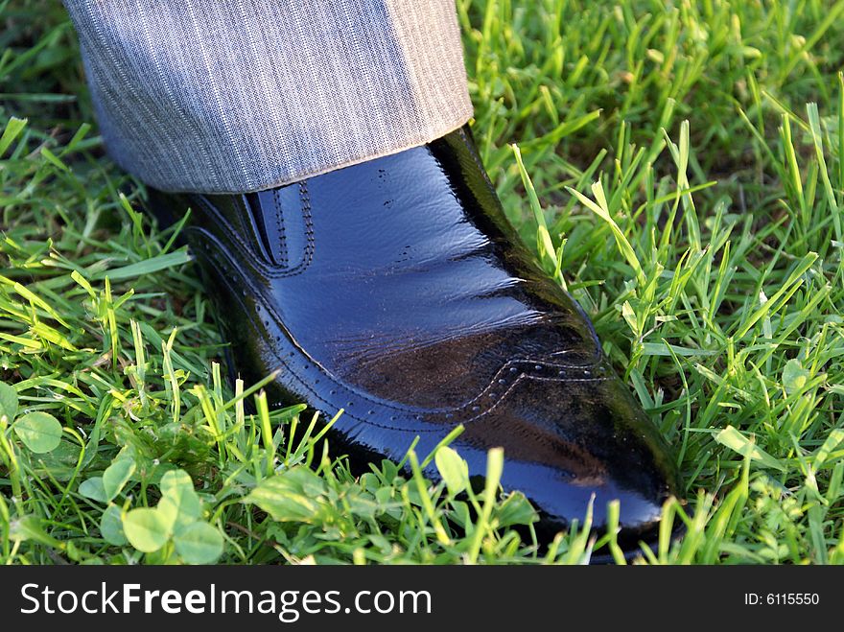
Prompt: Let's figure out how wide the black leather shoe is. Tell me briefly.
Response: Maybe 90 mm.

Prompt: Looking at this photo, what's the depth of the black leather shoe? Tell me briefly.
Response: Maybe 418 mm.

